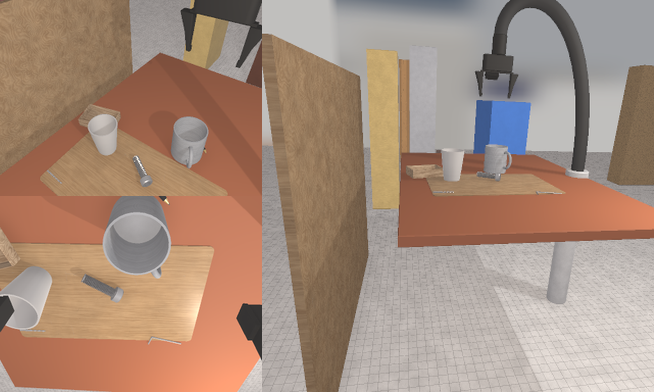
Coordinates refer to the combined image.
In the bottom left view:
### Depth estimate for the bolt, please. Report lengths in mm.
435 millimetres

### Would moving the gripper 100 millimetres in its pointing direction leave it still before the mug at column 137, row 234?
yes

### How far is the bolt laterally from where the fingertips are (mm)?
58 millimetres to the left

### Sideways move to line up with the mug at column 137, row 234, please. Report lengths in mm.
7 millimetres to the right

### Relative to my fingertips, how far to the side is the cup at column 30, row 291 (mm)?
173 millimetres to the left

